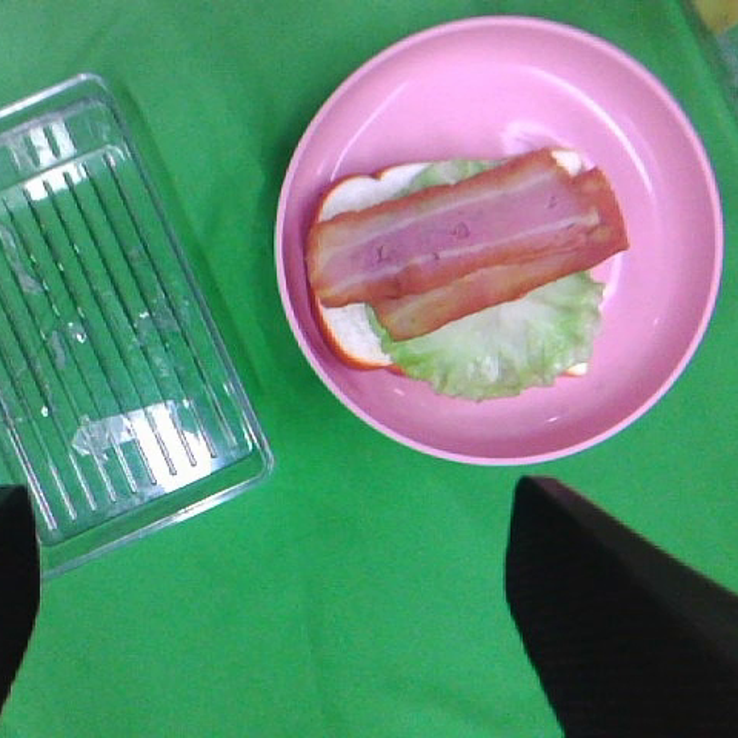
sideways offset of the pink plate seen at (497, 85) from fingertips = Right: 11.6 centimetres.
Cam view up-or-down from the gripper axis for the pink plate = Up.
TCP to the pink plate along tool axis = 29.3 centimetres.
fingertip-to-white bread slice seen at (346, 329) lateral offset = Right: 4.0 centimetres.
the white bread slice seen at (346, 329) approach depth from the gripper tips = 23.9 centimetres.
